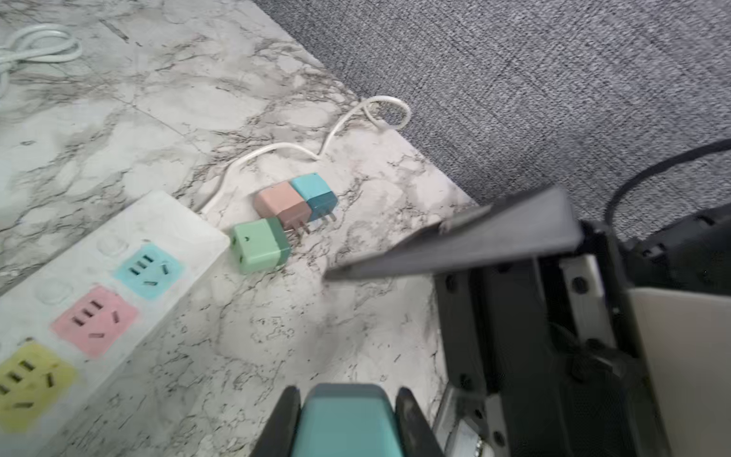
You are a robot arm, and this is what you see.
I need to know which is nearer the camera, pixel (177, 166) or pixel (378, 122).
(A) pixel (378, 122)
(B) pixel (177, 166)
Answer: (B)
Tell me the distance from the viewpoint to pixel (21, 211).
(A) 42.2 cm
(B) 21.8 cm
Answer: (B)
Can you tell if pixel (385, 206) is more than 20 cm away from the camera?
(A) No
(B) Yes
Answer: (B)
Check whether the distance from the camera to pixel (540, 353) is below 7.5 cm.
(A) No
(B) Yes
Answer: (A)
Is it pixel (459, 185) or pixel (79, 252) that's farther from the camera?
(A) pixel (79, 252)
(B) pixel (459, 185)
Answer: (B)
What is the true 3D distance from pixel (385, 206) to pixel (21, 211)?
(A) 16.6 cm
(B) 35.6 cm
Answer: (B)
